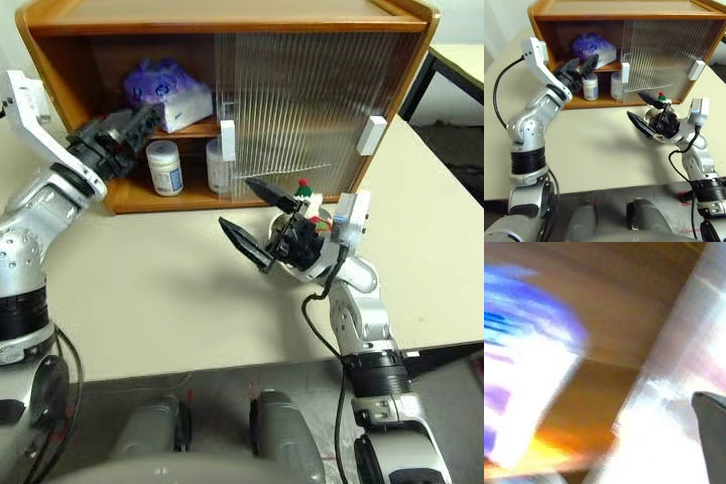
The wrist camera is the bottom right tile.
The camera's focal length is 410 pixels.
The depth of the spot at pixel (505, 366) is 18.0 cm.
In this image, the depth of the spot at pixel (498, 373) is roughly 17.9 cm.
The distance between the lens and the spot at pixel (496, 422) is 18.2 cm.
